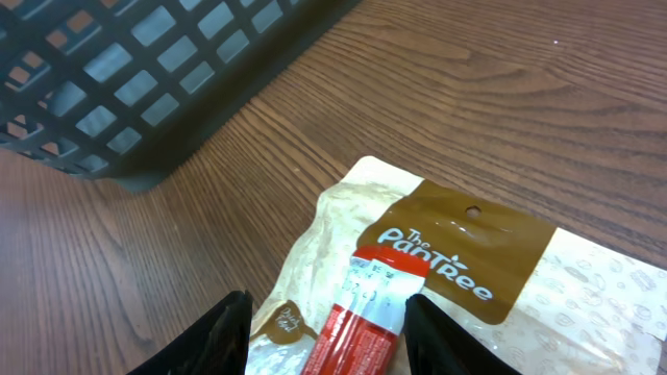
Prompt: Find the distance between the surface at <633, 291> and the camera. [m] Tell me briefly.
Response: Approximately 0.129m.

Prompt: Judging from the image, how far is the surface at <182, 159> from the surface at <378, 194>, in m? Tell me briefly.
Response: 0.185m

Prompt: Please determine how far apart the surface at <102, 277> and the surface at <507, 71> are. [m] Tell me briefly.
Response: 0.323m

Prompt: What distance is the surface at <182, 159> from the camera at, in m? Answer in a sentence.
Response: It's 0.290m away.

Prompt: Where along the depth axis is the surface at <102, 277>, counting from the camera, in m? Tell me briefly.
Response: About 0.254m from the camera.

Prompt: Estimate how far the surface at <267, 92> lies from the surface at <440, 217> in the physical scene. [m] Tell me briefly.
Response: Roughly 0.197m.

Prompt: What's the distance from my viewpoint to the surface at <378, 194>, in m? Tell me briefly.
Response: Looks like 0.191m.

